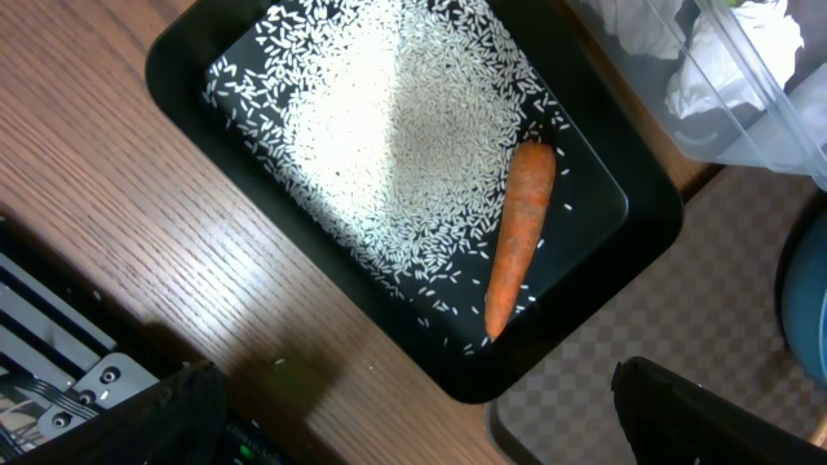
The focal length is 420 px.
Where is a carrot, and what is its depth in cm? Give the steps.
Pixel: (518, 239)
Opposite edges: (503, 329), (537, 142)
Size in pixels = sqrt((537 - 503)^2 + (329 - 142)^2) = 190 px
True size ≈ 12.3 cm
Distance from the camera = focal length * true size / size in pixels = 420 * 12.3 / 190 = 27.2 cm
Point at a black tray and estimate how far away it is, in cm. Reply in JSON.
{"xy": [607, 246], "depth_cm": 29.1}
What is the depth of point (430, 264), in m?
0.279
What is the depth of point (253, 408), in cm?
28.6
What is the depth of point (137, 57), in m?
0.235
